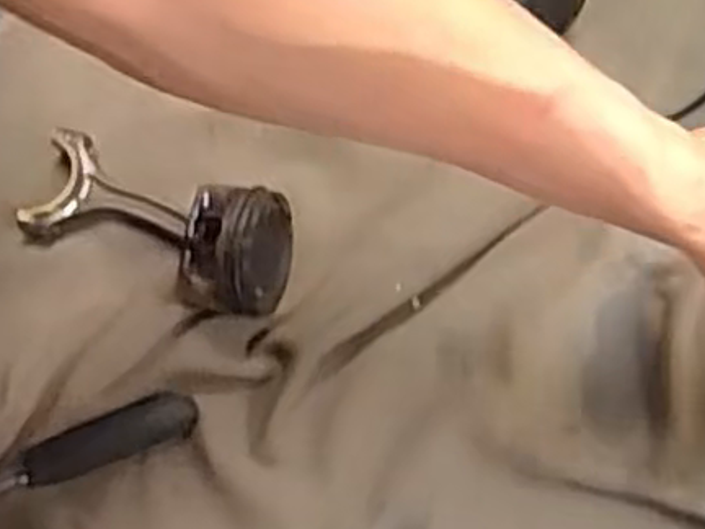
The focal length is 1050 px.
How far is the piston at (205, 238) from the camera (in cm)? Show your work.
Edges: (16, 211), (286, 290)
True span ≈ 15.6 cm
Apparent span = √((286 − 16)² + (290 − 211)²) = 281 px
Depth = focal length × true span / apparent span = 1050 × 15.6 / 281 = 58.3 cm
